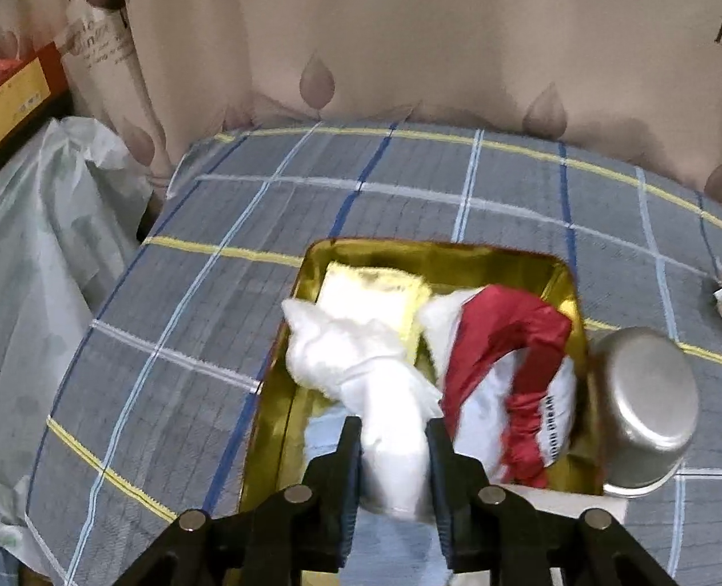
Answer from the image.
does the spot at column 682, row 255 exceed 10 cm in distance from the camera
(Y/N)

Y.

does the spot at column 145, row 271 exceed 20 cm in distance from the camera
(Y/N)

Y.

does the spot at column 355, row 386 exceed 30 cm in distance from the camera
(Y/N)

N.

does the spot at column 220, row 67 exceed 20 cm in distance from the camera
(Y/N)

Y.

